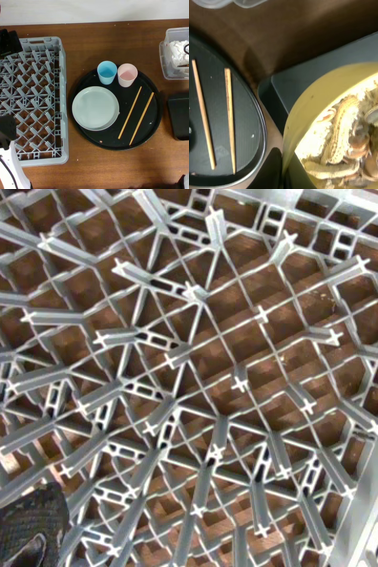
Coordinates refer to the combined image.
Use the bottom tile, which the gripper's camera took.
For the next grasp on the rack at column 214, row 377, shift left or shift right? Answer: Left
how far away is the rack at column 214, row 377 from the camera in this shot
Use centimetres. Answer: 33.3 centimetres
